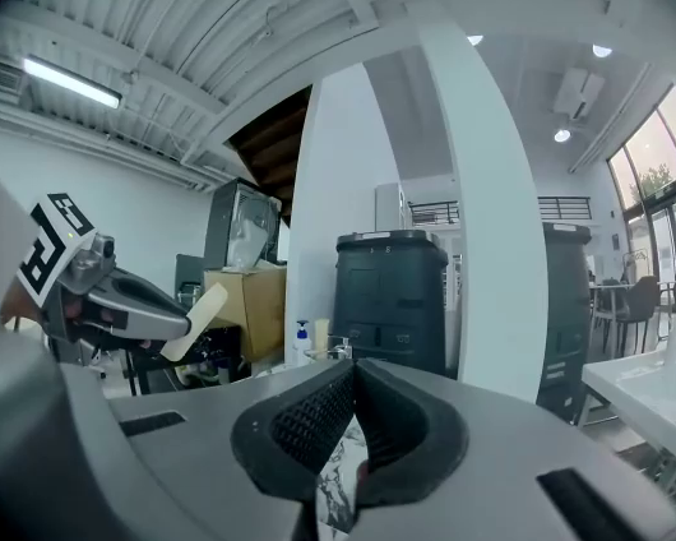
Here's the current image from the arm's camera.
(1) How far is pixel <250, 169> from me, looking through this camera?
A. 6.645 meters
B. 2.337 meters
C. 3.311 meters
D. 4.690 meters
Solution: B. 2.337 meters
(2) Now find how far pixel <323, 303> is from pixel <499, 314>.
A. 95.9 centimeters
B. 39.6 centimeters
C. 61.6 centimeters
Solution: A. 95.9 centimeters
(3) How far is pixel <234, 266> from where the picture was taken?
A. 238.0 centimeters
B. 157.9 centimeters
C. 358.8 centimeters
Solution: B. 157.9 centimeters
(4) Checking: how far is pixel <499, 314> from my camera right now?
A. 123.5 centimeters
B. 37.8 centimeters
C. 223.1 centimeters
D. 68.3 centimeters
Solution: B. 37.8 centimeters
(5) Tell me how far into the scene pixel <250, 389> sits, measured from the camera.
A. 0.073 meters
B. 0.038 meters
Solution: A. 0.073 meters
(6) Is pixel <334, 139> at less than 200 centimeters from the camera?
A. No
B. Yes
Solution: B. Yes
